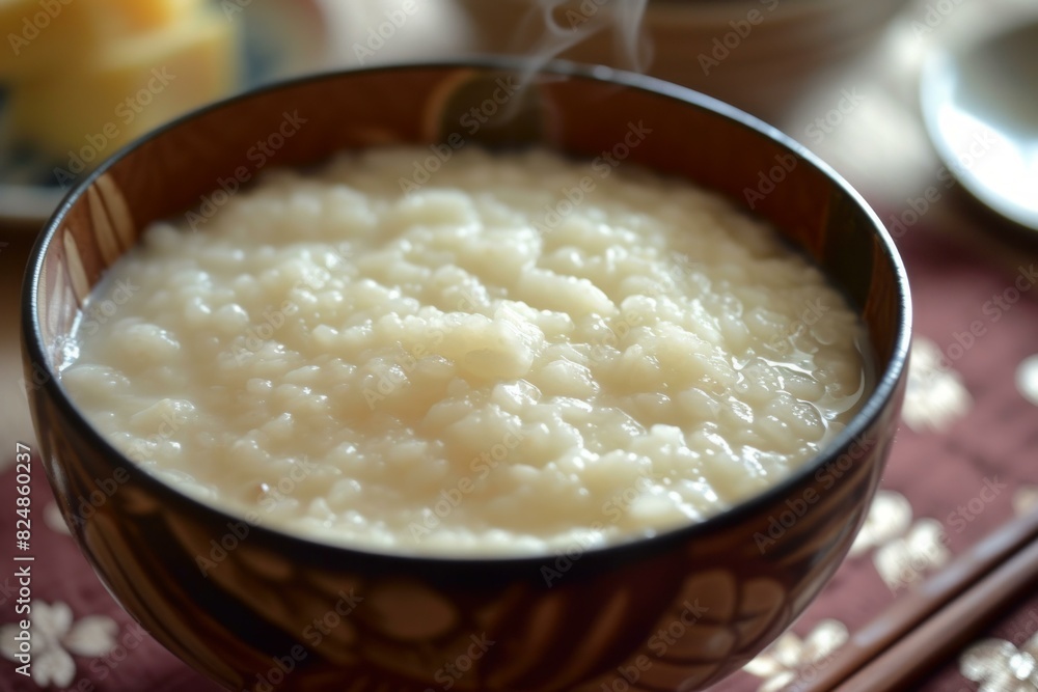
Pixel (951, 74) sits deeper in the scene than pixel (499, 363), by 13.9 centimeters.
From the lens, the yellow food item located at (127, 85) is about 35.4 centimeters away.
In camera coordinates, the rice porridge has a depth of 24.6 centimeters.
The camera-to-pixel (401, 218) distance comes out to 28.4 centimeters.
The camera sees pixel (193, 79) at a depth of 36.1 centimeters.
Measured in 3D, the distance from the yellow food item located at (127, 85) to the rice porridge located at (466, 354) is 14.4 centimeters.
